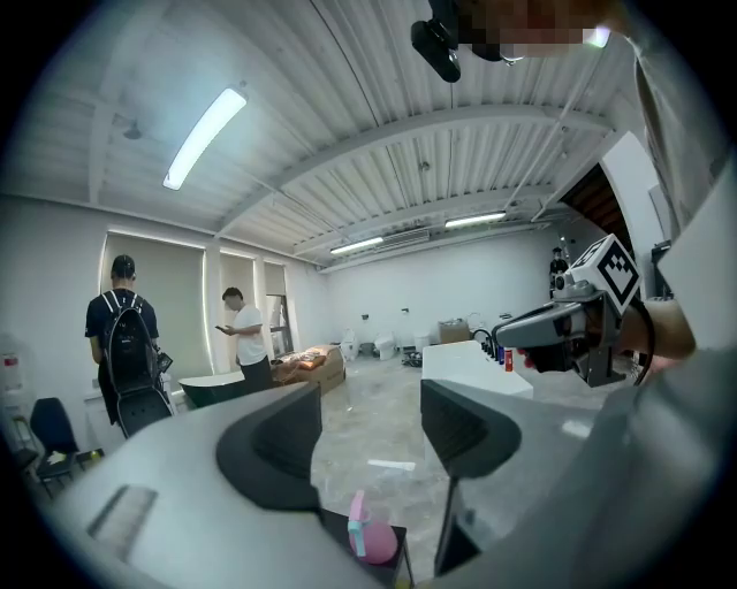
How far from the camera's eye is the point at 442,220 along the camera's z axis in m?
3.361

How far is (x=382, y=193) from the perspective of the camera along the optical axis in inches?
93.95

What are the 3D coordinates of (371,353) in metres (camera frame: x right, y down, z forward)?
(0.025, 1.504, 4.401)

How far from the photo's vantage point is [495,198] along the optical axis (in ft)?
7.549

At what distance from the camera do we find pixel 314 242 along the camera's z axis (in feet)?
11.437

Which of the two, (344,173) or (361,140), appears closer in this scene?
(361,140)

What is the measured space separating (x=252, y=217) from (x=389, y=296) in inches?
136.93

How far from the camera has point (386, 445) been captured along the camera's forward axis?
4.063ft

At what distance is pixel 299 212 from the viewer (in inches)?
97.87

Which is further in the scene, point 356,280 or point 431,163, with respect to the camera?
point 356,280

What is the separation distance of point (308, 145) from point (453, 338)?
4.019 metres

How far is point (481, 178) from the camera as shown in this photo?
81.25 inches

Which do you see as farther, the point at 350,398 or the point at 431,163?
the point at 350,398

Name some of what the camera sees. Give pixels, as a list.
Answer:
- bottle [372,538]

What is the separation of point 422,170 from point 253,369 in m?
3.172

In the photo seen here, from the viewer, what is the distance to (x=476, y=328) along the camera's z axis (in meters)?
3.697

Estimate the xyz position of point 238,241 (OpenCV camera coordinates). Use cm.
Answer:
(-227.1, -96.1, 250.6)

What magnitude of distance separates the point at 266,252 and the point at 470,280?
4.672 metres
